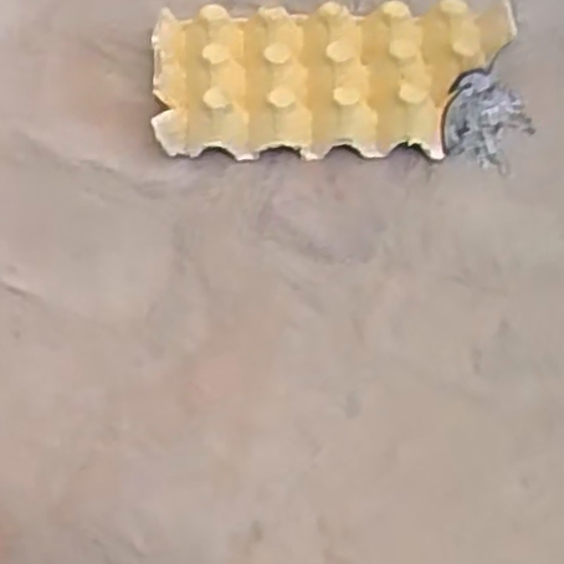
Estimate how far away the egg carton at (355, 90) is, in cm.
69.4
